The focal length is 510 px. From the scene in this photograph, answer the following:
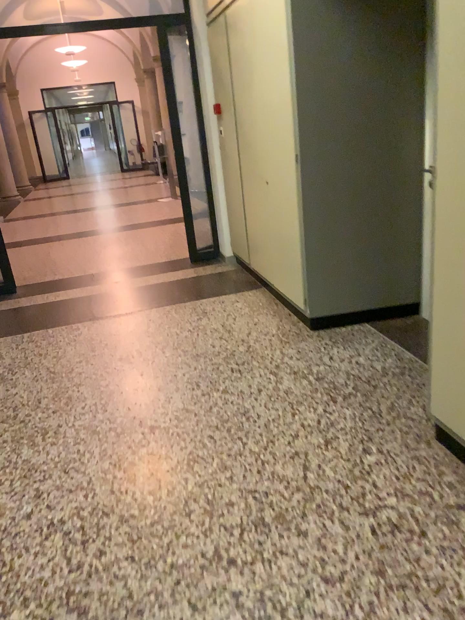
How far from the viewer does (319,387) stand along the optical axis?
2.80 m

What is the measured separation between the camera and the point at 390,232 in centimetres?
332

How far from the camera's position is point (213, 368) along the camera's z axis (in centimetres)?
316

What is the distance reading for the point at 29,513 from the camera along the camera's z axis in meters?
2.12

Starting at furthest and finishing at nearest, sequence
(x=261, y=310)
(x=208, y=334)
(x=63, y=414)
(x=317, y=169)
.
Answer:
(x=261, y=310) > (x=208, y=334) > (x=317, y=169) > (x=63, y=414)

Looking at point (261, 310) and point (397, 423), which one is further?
point (261, 310)

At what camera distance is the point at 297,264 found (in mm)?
3381

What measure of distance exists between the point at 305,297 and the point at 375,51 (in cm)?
152

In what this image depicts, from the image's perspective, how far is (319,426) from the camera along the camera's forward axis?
2.46 meters

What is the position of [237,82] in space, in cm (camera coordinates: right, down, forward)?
(5, -172, 400)

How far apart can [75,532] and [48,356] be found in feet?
6.02

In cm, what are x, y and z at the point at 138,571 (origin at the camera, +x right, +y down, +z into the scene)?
(-32, 93, 178)

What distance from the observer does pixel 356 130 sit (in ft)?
10.1

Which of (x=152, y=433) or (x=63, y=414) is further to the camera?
(x=63, y=414)

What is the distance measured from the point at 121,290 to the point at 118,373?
5.38ft

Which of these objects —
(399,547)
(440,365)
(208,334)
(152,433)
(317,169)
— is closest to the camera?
(399,547)

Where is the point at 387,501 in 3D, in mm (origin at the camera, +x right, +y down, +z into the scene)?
(592, 751, 1946)

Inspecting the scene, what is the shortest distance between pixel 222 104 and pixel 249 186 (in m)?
0.90

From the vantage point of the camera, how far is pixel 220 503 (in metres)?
2.04

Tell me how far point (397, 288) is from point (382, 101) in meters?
1.19

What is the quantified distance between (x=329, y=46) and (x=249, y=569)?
2.67 metres

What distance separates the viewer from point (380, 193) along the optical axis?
10.6ft

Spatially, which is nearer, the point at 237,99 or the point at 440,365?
the point at 440,365
